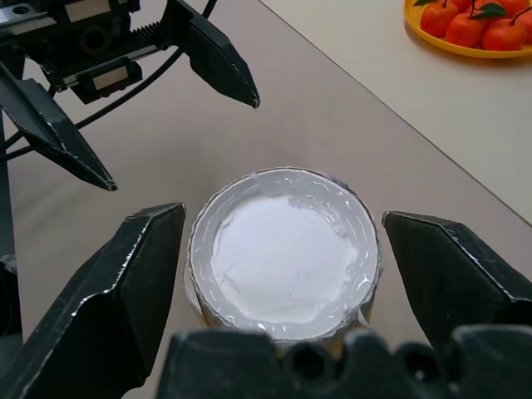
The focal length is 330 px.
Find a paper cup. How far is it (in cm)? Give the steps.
Location: (283, 263)
Endpoints: (192, 231), (377, 280)
Apparent size = √((377 - 192)² + (280 - 231)²) = 191 px
Real size ≈ 4.8 cm
Distance = focal length · real size / apparent size = 330 · 4.8 / 191 = 8.3 cm
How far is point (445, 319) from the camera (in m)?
0.073
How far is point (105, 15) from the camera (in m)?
0.155
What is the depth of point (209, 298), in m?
0.080
